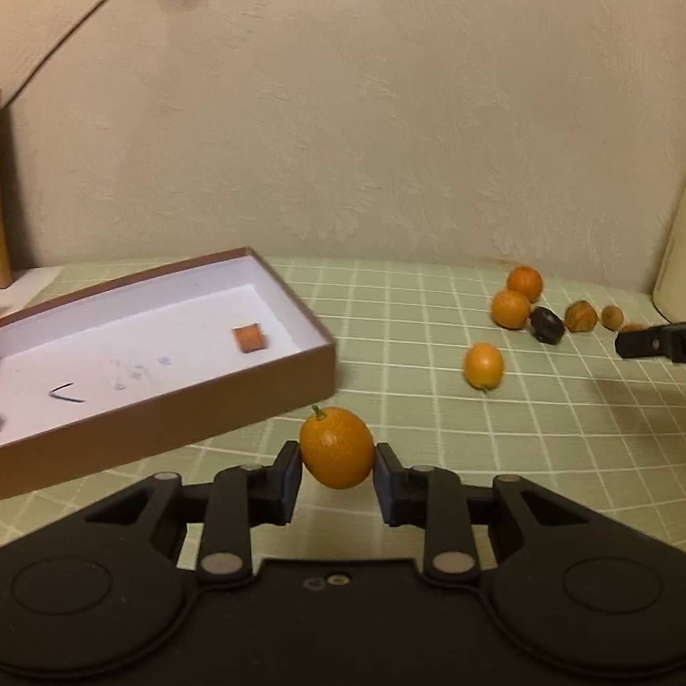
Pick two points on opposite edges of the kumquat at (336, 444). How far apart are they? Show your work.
Actual span ≈ 3.2 cm
Edges: (335, 489), (337, 407)
Apparent span = √((337 − 335)² + (489 − 407)²) = 82 px
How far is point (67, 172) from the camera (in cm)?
45.1
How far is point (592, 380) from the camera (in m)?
0.30
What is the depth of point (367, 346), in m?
0.34
